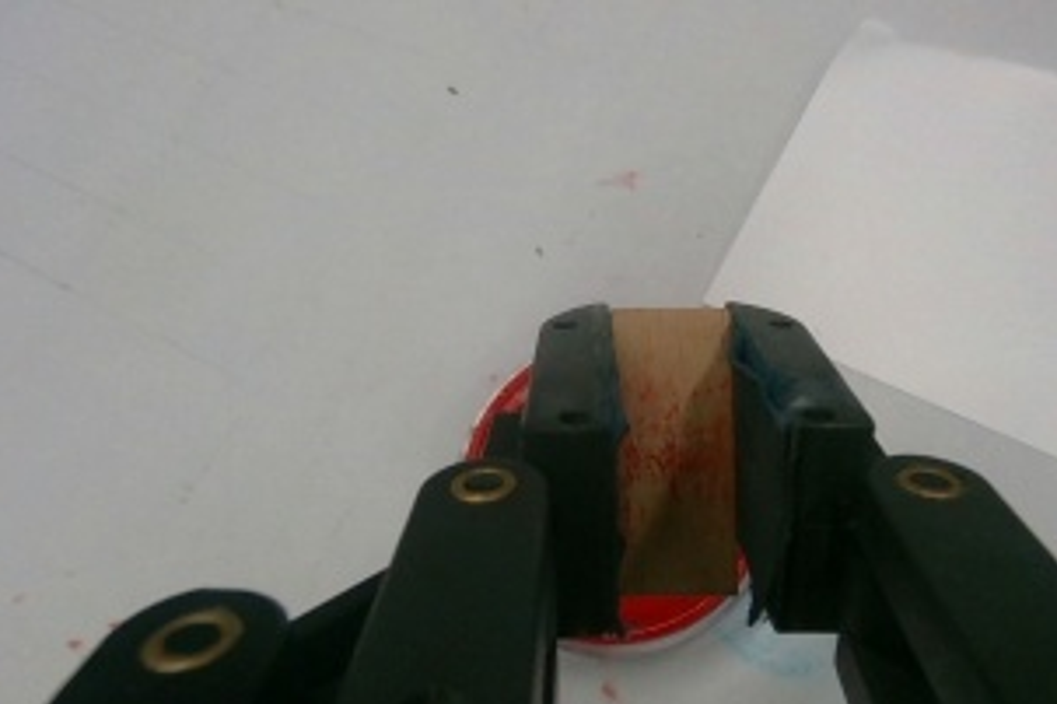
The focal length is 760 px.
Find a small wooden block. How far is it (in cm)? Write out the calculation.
Pixel: (673, 471)
Opposite edges: (671, 311), (681, 595)
Size in pixels = √((681 - 671)² + (595 - 311)²) = 284 px
Real size ≈ 4.0 cm
Distance from the camera = focal length × real size / size in pixels = 760 × 4.0 / 284 = 10.7 cm
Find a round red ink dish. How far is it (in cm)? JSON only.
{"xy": [666, 621], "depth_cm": 17.3}
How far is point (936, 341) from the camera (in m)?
0.20
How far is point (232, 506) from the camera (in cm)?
21.2
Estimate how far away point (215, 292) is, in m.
0.23
